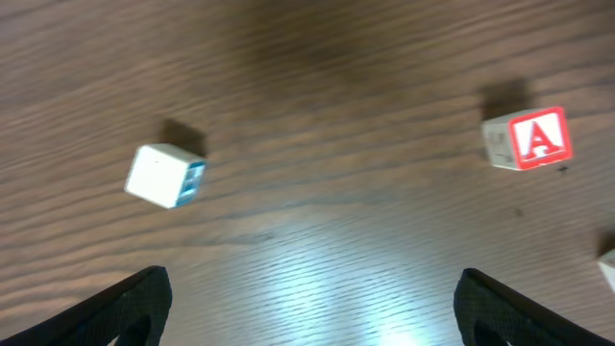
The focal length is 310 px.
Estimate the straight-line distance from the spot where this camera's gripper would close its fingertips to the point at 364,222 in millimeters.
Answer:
123

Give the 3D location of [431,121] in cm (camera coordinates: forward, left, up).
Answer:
(20.2, -7.9, 3.4)

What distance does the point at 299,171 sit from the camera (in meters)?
0.210

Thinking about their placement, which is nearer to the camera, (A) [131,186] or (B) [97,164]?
(A) [131,186]

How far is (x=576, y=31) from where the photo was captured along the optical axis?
19.1 centimetres

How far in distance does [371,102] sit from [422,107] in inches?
1.30

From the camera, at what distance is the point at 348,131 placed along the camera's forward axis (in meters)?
0.206

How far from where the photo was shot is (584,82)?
19.4cm

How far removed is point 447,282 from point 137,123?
239 mm

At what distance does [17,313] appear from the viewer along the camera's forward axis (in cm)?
23.4

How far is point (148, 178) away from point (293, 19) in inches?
5.27

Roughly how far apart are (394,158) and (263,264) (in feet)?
0.380

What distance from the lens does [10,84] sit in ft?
0.704

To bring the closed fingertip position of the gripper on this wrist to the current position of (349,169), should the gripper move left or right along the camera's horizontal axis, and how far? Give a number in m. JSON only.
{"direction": "right", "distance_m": 0.027}

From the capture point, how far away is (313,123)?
20.6 cm

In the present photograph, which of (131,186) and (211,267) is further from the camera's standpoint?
(211,267)

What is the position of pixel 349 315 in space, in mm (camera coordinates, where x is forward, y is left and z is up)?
(220, -28, -100)

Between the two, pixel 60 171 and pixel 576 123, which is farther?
pixel 60 171

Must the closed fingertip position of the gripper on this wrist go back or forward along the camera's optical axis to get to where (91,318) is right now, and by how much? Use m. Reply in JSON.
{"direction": "back", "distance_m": 0.032}

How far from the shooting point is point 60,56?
0.210 meters

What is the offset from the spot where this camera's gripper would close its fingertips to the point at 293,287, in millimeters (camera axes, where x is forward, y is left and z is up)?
(124, 10, -47)

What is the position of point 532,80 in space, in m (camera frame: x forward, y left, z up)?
(0.196, -0.141, 0.059)

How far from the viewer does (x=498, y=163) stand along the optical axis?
0.196m

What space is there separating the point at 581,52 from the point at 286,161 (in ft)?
0.648

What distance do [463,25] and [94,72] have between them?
0.804 ft
